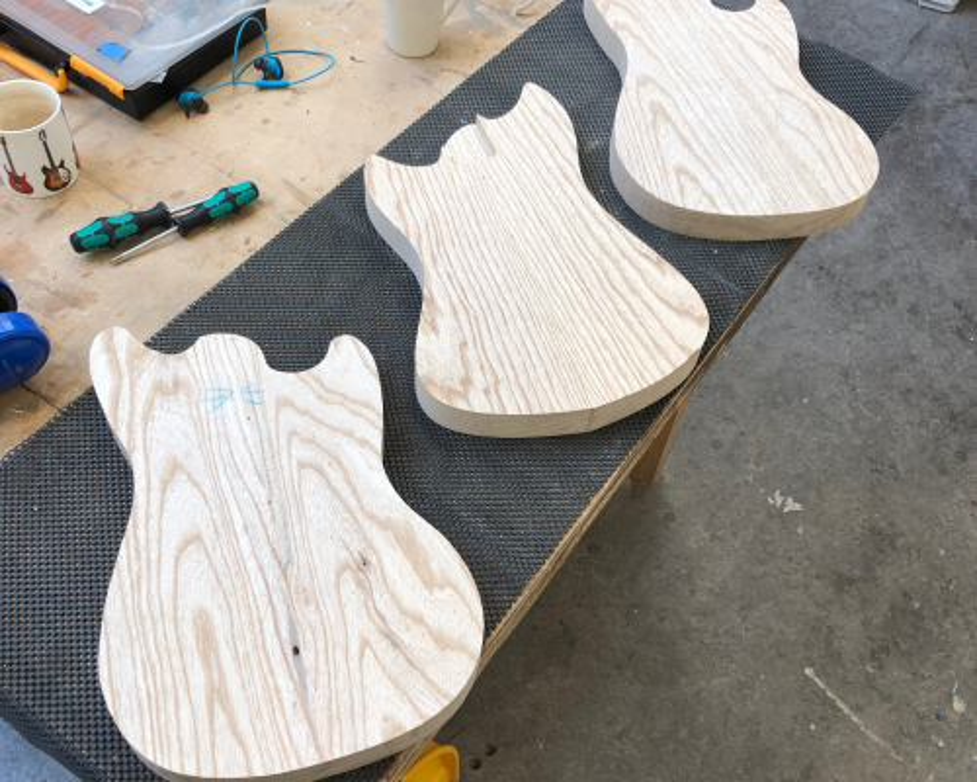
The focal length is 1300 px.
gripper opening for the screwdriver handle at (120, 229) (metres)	0.026
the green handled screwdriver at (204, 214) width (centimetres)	2.6
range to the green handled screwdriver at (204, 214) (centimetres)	137.6
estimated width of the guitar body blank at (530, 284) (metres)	0.308
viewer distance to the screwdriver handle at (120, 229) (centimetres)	134.8
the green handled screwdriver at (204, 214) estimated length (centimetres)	17.6
